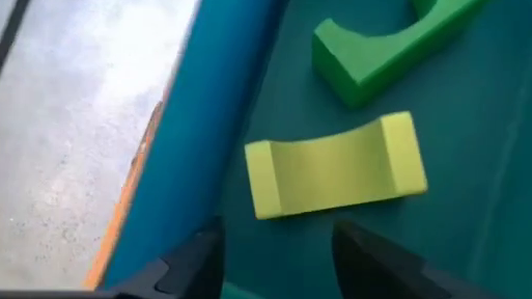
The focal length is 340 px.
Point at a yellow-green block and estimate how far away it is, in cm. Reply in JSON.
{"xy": [336, 179], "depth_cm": 12.6}
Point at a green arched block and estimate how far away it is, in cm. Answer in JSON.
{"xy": [393, 45], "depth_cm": 11.9}
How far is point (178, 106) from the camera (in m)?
0.099
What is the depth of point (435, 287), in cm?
6.2
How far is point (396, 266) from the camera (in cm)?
7.1
